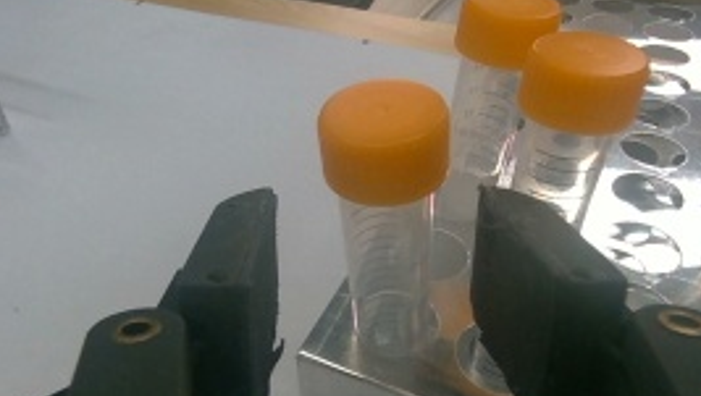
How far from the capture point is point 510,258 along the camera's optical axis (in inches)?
3.38

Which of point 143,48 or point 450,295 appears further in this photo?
point 143,48

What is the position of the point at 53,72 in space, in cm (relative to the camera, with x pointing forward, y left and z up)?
(37.7, 19.6, 8.3)

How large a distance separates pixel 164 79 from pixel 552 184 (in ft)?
1.015

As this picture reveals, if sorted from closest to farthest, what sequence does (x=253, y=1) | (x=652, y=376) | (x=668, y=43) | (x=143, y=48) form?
1. (x=652, y=376)
2. (x=668, y=43)
3. (x=143, y=48)
4. (x=253, y=1)

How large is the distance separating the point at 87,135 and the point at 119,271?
116 mm

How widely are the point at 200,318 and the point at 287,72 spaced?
0.317 m

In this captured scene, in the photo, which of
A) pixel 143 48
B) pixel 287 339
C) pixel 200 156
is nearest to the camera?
pixel 287 339

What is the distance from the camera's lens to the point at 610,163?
171 mm

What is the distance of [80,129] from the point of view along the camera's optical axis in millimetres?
321

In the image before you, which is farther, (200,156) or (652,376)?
(200,156)

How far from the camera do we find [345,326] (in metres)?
0.125

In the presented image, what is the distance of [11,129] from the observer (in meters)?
0.322

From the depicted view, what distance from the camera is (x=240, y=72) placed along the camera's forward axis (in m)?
0.376

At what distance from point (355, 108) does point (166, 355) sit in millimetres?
47

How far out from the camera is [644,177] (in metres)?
0.167

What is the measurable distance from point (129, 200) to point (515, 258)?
0.231m

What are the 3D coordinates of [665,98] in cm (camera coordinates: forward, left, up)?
(20.1, -10.8, 3.4)

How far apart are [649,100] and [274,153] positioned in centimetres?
17.7

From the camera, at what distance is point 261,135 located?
0.319m

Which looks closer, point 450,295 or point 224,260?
point 224,260

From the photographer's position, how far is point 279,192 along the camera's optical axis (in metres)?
0.279

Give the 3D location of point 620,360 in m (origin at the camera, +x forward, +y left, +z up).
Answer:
(0.072, -0.035, -0.021)
